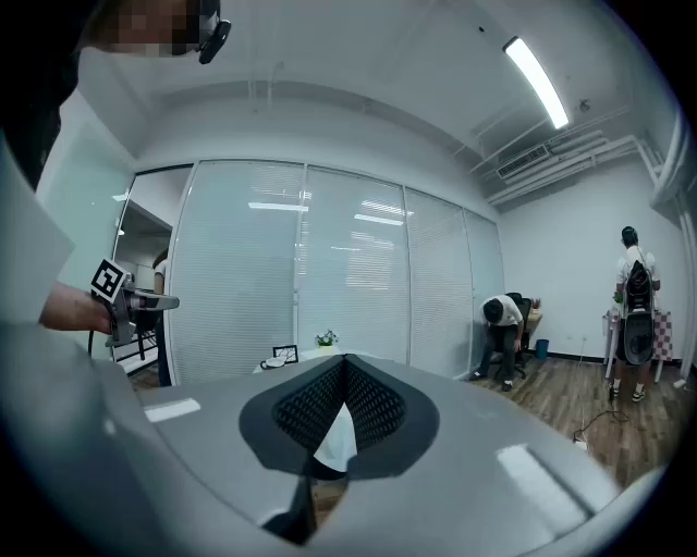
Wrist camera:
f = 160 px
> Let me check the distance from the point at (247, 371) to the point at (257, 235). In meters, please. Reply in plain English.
The direct distance between the point at (247, 371) and the point at (257, 235) works out to 1.10m.
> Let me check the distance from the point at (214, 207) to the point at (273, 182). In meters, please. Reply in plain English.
The direct distance between the point at (214, 207) and the point at (273, 182) works out to 0.57m.
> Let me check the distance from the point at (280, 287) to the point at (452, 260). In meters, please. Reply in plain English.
The direct distance between the point at (280, 287) and the point at (452, 260) works out to 1.99m.
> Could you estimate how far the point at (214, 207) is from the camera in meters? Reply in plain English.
The camera is separated from the point at (214, 207) by 1.10m.
